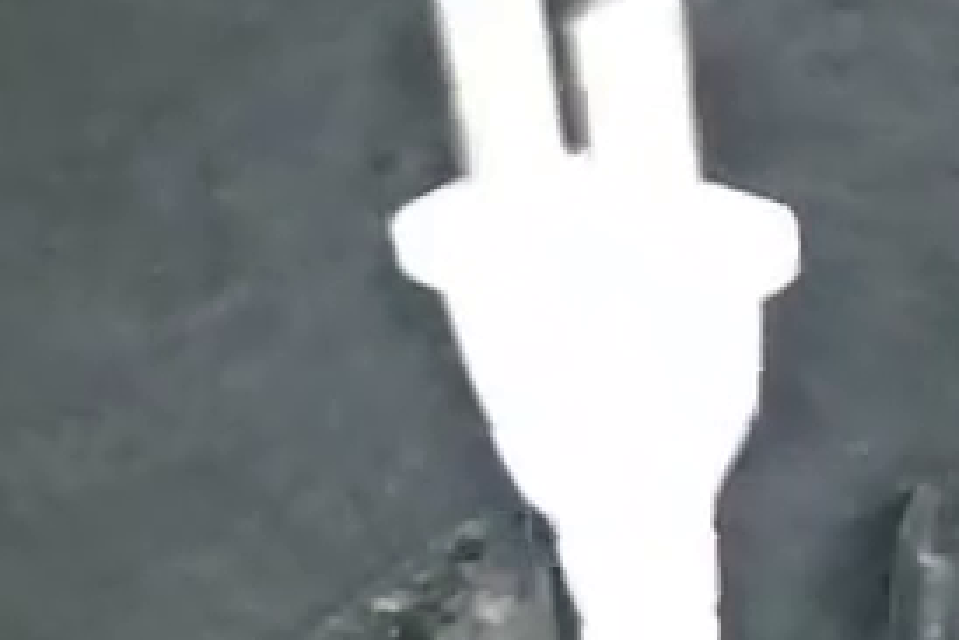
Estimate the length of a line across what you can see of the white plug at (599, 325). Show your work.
Actual size ≈ 2.5 cm
Endpoints: (471, 384), (799, 234)
Apparent size = √((799 − 471)² + (384 − 234)²) = 361 px
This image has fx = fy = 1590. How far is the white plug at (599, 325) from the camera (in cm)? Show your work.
Depth = focal length × actual size / apparent size = 1590 × 2.5 / 361 = 11.0 cm
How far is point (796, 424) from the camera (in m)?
0.116
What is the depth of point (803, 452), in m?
0.117
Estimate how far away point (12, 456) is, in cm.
11.1
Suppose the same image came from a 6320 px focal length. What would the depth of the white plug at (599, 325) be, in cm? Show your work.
Depth = focal length × actual size / apparent size = 6320 × 2.5 / 361 = 43.8 cm
